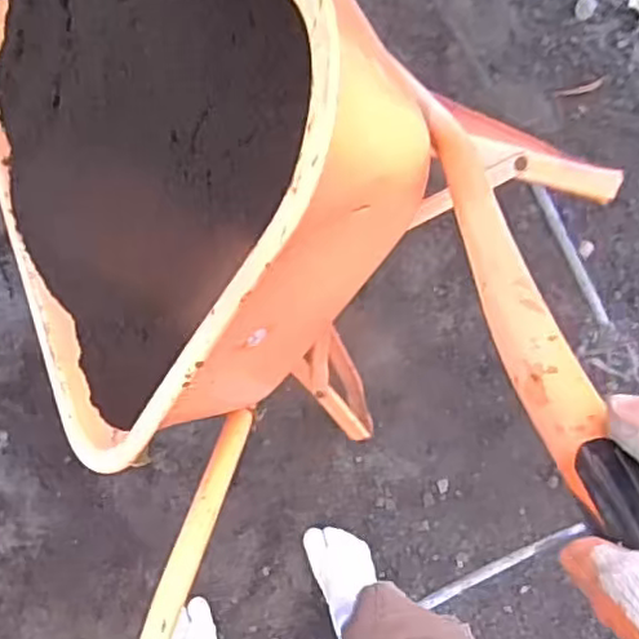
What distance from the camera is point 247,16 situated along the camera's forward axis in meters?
0.751

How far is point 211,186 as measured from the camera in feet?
2.502

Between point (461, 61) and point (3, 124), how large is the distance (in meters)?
0.870

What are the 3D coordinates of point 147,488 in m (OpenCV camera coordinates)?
(-0.315, 0.312, 1.272)

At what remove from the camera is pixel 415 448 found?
1350 mm

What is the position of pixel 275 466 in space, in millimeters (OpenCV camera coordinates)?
(-84, 275, 1303)

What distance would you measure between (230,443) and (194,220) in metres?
0.276

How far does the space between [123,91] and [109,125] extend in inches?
1.72

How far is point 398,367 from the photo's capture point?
1.378 metres

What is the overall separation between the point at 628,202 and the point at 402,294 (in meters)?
0.474

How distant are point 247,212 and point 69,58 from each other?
36.9 cm

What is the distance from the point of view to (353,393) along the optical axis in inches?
45.05

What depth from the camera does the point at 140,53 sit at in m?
0.783

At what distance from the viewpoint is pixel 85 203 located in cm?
90.1

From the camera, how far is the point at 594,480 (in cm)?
32.7

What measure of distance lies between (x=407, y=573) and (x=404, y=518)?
0.100 m

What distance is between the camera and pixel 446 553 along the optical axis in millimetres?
1293

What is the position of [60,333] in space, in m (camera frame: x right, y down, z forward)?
(-0.336, 0.024, 0.927)
